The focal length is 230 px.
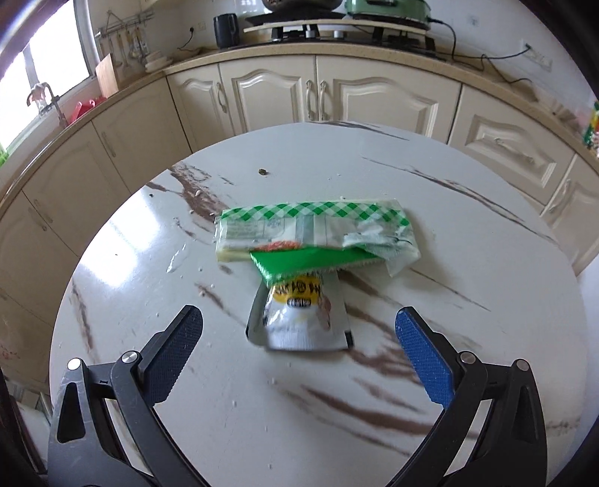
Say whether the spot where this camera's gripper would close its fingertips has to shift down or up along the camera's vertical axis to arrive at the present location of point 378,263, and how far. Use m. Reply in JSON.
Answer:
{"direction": "up", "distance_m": 0.022}

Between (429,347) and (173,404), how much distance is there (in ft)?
0.473

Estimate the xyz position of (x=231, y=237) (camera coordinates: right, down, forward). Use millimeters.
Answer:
(-43, -3, 152)

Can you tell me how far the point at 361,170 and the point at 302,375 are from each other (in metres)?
0.189

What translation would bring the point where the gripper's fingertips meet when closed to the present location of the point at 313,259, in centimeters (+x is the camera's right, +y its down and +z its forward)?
(0.9, -2.6, 0.9)

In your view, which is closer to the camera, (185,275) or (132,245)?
(185,275)

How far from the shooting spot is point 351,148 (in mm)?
244

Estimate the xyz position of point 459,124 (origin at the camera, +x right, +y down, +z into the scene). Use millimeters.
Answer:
(438, -314, 447)

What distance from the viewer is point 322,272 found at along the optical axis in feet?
0.485

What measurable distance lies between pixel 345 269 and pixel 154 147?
4.119 ft

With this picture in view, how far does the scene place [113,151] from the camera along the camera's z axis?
778 mm

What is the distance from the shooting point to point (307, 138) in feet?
0.865

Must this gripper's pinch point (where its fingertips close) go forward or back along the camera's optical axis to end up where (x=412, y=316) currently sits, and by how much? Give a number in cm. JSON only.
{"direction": "back", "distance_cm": 3.4}

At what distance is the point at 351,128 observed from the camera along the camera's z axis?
10.87 inches

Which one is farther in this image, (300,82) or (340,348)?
(300,82)

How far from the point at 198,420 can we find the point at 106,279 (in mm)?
154

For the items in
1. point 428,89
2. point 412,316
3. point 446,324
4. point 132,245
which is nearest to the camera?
point 412,316

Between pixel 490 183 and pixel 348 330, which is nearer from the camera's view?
pixel 348 330

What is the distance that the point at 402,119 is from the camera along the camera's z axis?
54.1cm

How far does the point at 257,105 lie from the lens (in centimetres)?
76.5

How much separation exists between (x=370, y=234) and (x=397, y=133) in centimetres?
20.4

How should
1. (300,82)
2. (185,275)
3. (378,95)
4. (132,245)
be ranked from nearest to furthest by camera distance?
(185,275)
(132,245)
(378,95)
(300,82)

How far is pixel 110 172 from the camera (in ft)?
2.662

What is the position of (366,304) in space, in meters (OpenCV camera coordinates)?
(0.044, 0.039, 0.137)

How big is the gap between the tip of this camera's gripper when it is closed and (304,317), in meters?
0.008

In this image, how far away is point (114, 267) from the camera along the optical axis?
17.0 centimetres

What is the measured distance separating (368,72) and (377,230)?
1.892 feet
